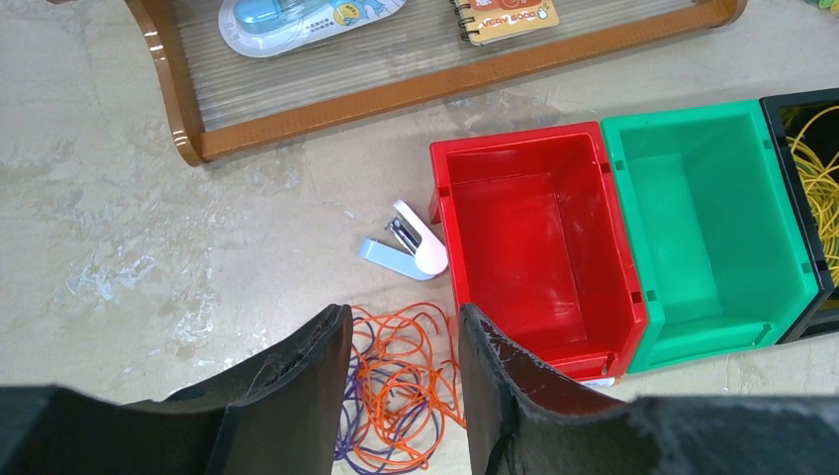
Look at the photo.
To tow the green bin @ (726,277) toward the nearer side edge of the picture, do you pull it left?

no

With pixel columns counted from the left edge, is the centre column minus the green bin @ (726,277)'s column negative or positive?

negative

